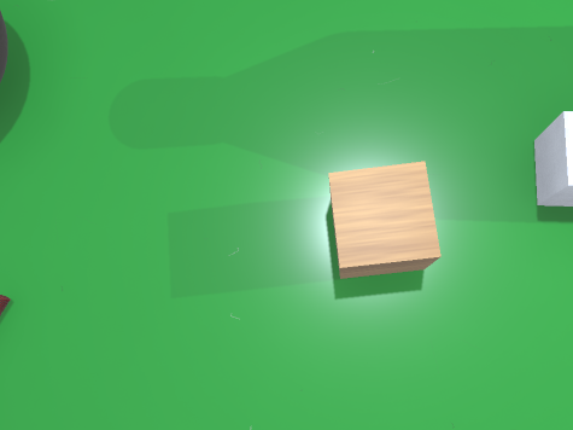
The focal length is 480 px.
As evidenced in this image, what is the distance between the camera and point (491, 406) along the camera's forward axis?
0.212 metres

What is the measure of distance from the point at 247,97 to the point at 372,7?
8.5 cm

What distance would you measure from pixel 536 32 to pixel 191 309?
0.754ft

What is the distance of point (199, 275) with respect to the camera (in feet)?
0.793

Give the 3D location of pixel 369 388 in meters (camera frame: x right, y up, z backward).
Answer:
(0.039, -0.080, -0.220)

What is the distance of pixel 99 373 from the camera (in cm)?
23.6

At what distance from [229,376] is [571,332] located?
0.525 ft

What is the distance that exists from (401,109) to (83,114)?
17.3 cm

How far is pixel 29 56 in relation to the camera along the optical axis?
0.931 ft

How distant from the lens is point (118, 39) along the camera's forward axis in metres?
0.280

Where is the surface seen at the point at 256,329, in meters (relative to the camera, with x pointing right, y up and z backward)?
(-0.015, -0.055, -0.232)

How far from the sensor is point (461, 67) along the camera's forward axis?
25.2cm

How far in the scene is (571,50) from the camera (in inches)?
9.75

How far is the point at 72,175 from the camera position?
0.862 feet
